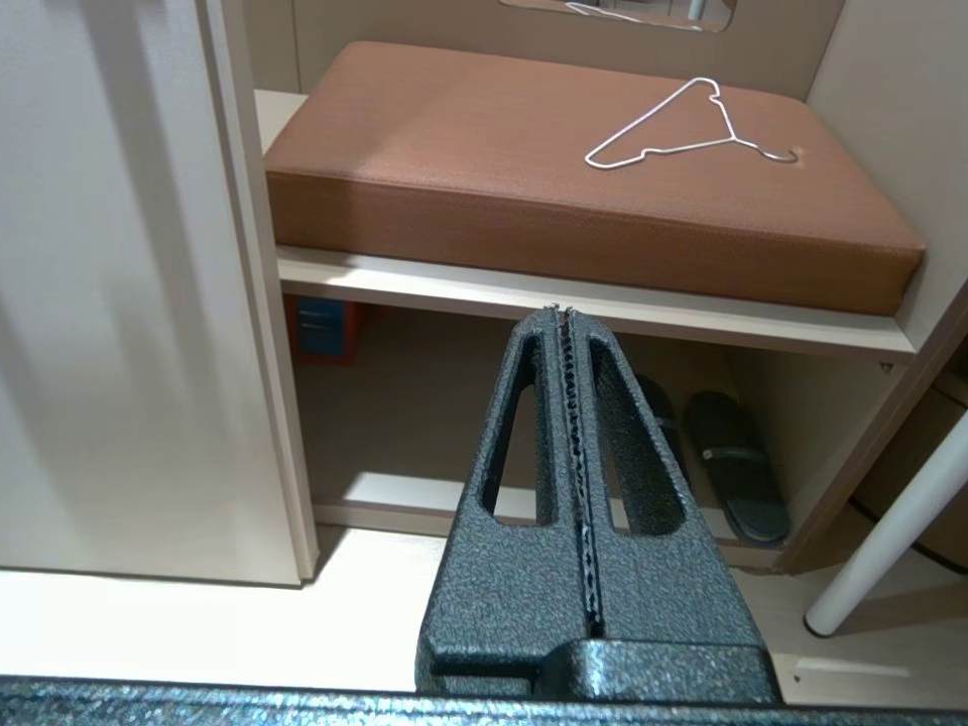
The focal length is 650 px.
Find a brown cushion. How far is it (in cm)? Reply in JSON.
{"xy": [429, 169], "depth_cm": 64.7}
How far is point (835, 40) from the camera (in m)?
0.901
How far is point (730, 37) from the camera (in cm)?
93.0
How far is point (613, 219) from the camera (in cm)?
64.4
